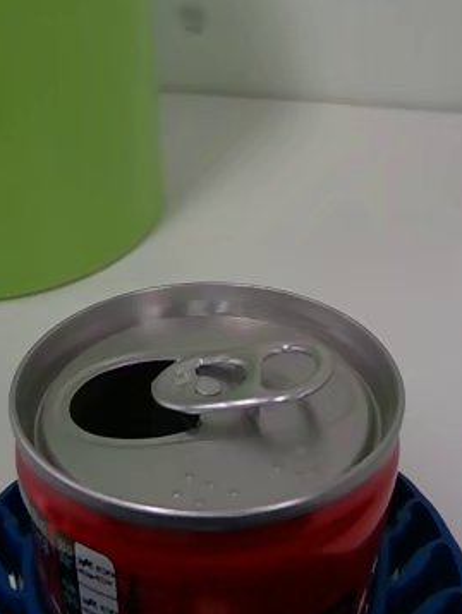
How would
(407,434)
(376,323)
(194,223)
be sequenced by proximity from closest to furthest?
1. (407,434)
2. (376,323)
3. (194,223)

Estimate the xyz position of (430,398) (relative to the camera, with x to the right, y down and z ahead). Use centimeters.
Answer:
(6.6, 3.0, 22.8)

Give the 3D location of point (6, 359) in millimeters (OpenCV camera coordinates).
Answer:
(-82, 19, 247)

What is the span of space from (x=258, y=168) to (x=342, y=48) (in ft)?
0.334

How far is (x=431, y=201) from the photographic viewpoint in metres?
0.322

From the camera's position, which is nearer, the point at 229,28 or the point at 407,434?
the point at 407,434

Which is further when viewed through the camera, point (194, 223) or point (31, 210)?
point (194, 223)

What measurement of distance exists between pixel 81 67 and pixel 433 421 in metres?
0.170

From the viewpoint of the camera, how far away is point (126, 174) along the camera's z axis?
0.899 feet

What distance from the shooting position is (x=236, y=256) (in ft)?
0.956

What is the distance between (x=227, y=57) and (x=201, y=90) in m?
0.029

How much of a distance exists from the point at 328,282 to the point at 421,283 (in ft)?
0.121

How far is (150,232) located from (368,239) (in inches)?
3.85

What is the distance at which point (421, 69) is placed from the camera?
0.386 m

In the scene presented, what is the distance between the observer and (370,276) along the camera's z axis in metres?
0.279

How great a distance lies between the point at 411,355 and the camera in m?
0.244

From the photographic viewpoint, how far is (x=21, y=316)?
26.5cm

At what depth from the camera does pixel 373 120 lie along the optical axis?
0.391 metres

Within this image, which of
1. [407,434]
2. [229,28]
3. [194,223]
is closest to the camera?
[407,434]

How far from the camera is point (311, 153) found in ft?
1.190

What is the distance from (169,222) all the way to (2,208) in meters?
0.088

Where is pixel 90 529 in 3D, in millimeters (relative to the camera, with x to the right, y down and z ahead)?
(-19, 30, 93)
